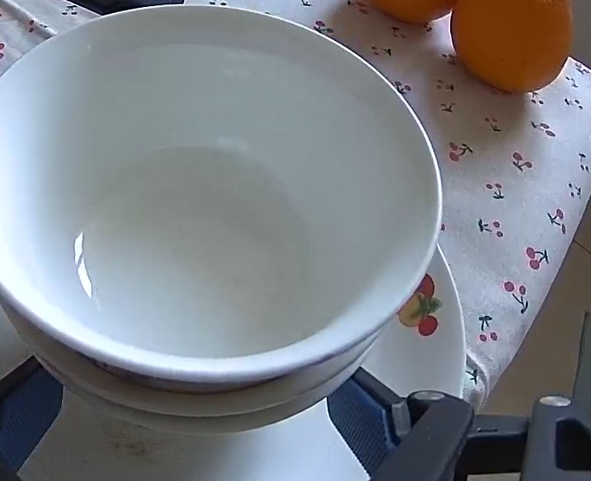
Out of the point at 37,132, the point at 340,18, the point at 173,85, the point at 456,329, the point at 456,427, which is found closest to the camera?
the point at 456,427

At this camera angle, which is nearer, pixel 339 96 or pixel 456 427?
pixel 456 427

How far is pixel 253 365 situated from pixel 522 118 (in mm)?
316

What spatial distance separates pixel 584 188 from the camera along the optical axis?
0.33m

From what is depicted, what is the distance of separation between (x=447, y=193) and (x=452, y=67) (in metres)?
0.11

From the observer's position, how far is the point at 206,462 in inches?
6.86

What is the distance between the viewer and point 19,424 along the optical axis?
0.10 metres

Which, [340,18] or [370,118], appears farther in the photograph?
[340,18]

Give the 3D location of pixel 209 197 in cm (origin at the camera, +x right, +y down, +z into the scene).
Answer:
(-2.3, -1.2, 15.6)

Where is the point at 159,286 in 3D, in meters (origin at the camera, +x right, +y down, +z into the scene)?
(-0.034, 0.011, 0.141)

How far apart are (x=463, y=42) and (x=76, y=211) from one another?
288 millimetres

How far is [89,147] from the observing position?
0.14 meters

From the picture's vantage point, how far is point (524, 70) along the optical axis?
0.33 m

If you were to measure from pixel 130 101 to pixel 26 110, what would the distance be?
30 millimetres

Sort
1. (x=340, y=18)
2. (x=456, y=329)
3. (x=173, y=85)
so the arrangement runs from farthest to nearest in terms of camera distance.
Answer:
(x=340, y=18) > (x=456, y=329) > (x=173, y=85)

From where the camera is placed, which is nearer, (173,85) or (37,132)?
(37,132)

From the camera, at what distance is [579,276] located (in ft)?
3.30

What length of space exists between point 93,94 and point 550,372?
0.92 m

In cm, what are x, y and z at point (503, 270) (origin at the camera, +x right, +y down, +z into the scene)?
(10.4, 1.5, 27.3)

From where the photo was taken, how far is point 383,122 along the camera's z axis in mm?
140

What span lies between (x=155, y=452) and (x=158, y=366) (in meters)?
0.10

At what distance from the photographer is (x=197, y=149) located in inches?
6.16

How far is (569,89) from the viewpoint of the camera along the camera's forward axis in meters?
0.38
